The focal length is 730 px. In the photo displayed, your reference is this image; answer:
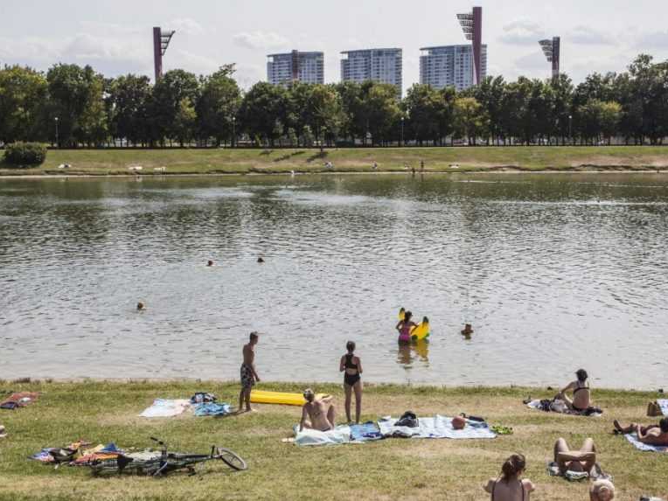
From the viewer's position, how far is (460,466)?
15094 millimetres

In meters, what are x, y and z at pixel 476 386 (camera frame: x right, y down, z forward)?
(4.49, 4.31, 22.98)

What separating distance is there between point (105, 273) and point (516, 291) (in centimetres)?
2366

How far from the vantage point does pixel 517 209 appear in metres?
72.6

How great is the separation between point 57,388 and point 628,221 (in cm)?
5347

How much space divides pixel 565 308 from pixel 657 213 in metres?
39.7

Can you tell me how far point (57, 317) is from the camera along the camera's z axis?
3373cm

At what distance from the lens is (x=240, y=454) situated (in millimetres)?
16415

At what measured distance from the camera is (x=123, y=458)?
15073mm

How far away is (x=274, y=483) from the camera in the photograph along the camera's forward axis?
561 inches

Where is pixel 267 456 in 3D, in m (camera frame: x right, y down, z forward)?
(-1.47, 4.56, 16.24)

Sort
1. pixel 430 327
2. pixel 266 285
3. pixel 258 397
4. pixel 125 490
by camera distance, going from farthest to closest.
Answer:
pixel 266 285 → pixel 430 327 → pixel 258 397 → pixel 125 490

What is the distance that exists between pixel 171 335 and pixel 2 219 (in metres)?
43.7

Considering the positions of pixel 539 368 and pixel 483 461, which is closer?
pixel 483 461

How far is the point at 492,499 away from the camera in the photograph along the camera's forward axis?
1216cm

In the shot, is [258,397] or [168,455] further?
[258,397]

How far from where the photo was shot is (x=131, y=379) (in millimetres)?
25017

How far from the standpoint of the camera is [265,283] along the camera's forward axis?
4057 centimetres

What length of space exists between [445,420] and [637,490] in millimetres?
5567

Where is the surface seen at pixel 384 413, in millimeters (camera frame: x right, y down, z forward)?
(1365, 4405, 19807)

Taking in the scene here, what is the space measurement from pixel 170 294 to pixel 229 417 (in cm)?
1944

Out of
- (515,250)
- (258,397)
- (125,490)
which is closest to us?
(125,490)

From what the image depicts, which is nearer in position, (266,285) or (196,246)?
(266,285)
